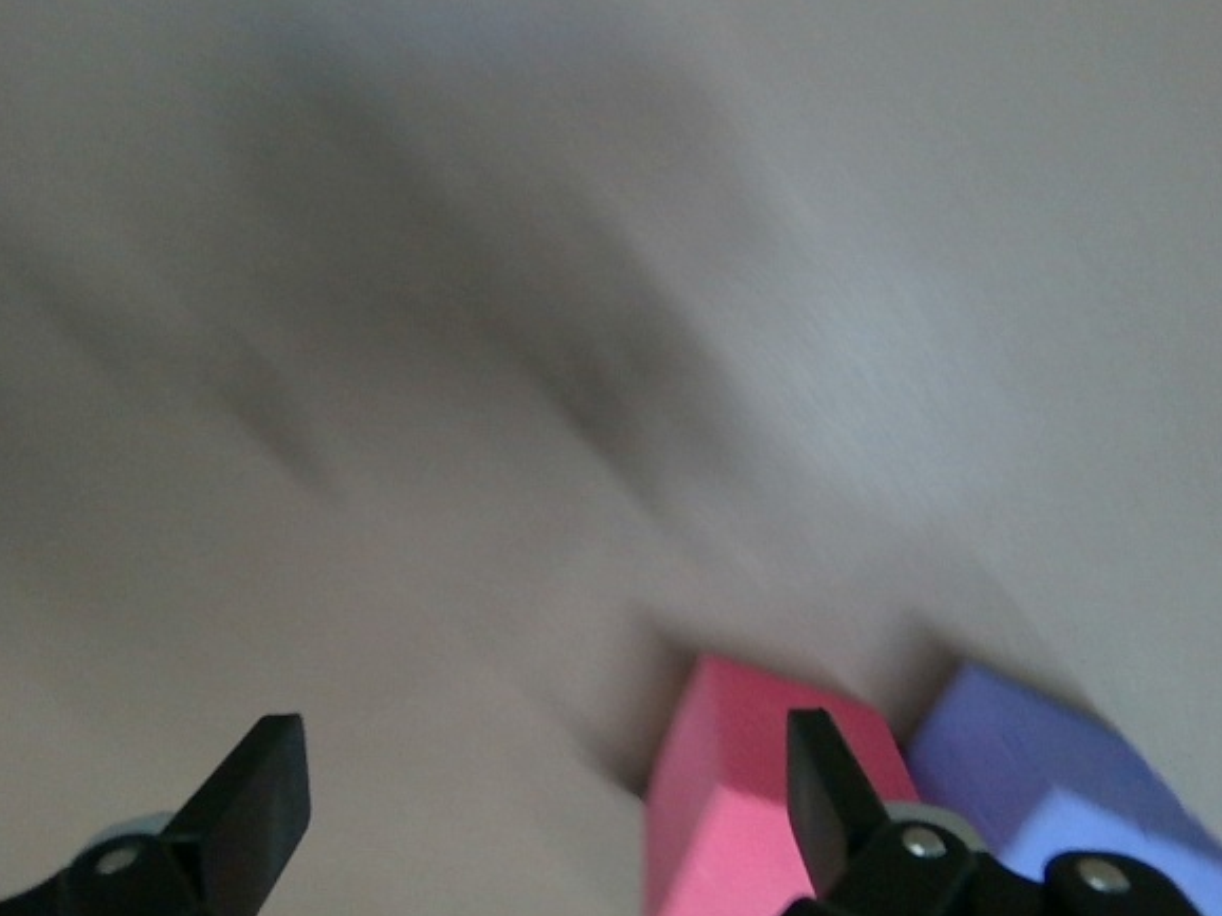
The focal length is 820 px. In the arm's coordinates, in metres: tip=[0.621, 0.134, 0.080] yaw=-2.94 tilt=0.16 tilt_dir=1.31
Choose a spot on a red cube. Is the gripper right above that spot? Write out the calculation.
Red cube: at (756, 798)
Spot straight below the gripper: (583, 550)
Offset right in the picture ≈ 0.047 m
Offset up in the picture ≈ -0.040 m
Picture right, in the arm's axes = (cos(yaw), sin(yaw)) = (cos(-2.94), sin(-2.94)) = (-0.980, -0.200)
Picture up, in the arm's axes = (-sin(yaw), cos(yaw)) = (0.200, -0.980)
Move = offset right × picture right + offset up × picture up = 0.047 × (-0.980, -0.200) + (-0.040) × (0.200, -0.980) = (-0.054, 0.030) m
Goal = tip + move = (0.621, 0.134) + (-0.054, 0.030) = (0.567, 0.164) m
Distance to move = √((-0.054)² + 0.030²) = 0.062 m
Lined up (within 0.02 m)? 0.062 ≥ 0.02, so no
